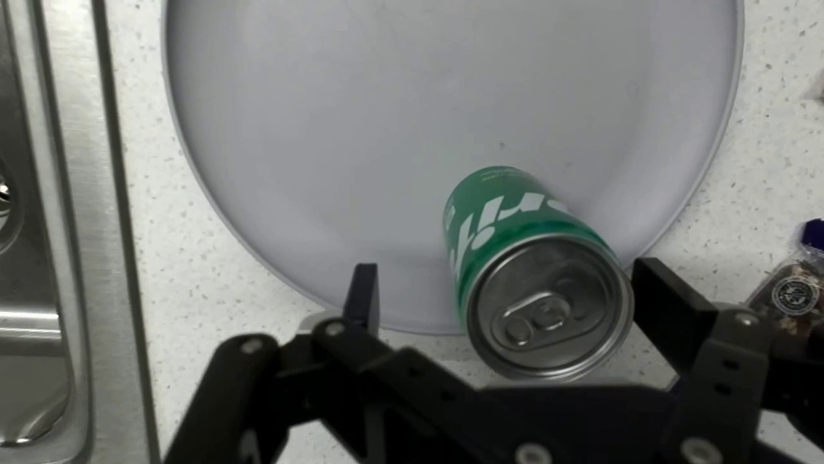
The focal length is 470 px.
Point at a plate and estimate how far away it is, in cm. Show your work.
Location: (350, 100)
Edges: (192, 166), (707, 166)
Size in pixels = 707 − 192 = 515 px
Real size ≈ 25.8 cm
Distance from the camera = focal length × real size ÷ size in pixels = 470 × 25.8 ÷ 515 = 23.5 cm
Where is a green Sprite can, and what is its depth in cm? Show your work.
Location: (542, 282)
Edges: (468, 335), (582, 221)
Size in pixels = √((582 − 468)² + (335 − 221)²) = 161 px
Real size ≈ 5.4 cm
Distance from the camera = focal length × real size ÷ size in pixels = 470 × 5.4 ÷ 161 = 15.8 cm
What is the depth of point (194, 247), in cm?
25.8
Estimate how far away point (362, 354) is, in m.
0.10
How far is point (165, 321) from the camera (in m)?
0.27
